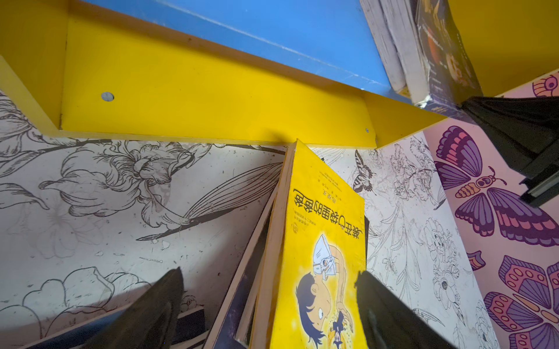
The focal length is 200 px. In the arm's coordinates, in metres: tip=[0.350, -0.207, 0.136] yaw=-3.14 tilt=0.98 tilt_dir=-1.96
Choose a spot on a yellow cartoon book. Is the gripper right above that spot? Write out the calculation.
Yellow cartoon book: pixel (305, 311)
Spot straight below the gripper: (202, 273)
Error right in the picture ≈ 0.067 m
Error up in the picture ≈ -0.026 m
Picture right, in the arm's axes = (cos(yaw), sin(yaw)) = (cos(-3.14), sin(-3.14)) = (-1.000, -0.002)
Picture up, in the arm's axes = (-sin(yaw), cos(yaw)) = (0.002, -1.000)
Move = error right × picture right + error up × picture up = 0.067 × (-1.000, -0.002) + (-0.026) × (0.002, -1.000) = (-0.067, 0.026) m
Target = tip + move = (0.350, -0.207) + (-0.067, 0.026) = (0.283, -0.181) m
Length of the move = √((-0.067)² + 0.026²) = 0.072 m
Lined up (within 0.02 m)? 0.072 ≥ 0.02, so no
